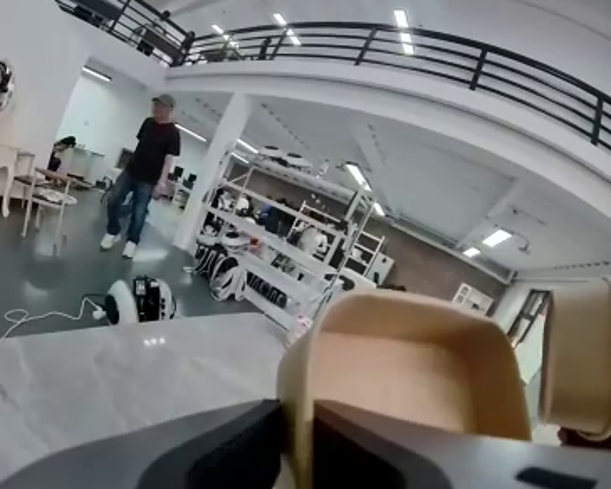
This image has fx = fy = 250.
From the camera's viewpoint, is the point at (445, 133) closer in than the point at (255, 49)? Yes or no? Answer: yes
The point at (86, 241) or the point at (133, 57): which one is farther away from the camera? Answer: the point at (133, 57)
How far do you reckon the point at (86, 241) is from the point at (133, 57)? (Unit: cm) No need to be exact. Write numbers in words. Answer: three hundred seventeen centimetres
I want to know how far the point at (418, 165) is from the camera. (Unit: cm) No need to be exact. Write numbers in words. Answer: three hundred forty-eight centimetres
